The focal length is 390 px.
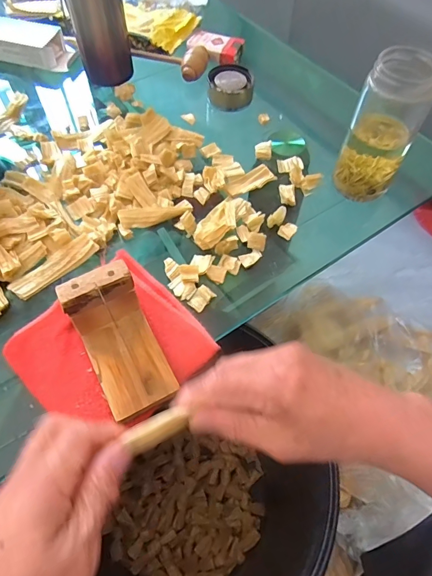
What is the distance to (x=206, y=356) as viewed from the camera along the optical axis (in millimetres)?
368

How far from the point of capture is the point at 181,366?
366 mm

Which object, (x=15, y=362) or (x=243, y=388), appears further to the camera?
(x=15, y=362)

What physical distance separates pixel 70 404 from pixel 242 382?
17.8cm

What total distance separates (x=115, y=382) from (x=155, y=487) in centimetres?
42.3

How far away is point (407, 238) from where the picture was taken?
38.71 inches

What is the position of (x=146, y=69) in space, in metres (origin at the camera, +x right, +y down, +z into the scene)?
(-0.152, -0.478, 0.847)

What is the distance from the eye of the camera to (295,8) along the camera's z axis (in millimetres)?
942

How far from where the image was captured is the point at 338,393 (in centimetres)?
24.4

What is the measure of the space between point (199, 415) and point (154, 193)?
0.984ft

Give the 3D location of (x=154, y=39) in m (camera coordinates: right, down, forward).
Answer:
(-0.097, -0.389, 0.607)

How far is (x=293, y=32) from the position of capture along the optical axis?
97.6 centimetres

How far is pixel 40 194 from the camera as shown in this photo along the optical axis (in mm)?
469

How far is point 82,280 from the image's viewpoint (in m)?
0.317

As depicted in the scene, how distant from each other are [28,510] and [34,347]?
19.2 centimetres

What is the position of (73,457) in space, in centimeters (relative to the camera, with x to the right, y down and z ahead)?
(-8.2, 9.8, 22.3)

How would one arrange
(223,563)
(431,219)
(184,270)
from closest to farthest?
(184,270)
(223,563)
(431,219)

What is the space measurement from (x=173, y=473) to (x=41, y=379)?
1.345ft

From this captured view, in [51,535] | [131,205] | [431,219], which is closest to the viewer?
[51,535]

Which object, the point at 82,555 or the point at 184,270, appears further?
the point at 184,270

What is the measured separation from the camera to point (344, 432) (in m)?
0.237

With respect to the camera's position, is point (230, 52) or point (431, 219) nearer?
point (230, 52)

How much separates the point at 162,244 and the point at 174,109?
0.395 meters
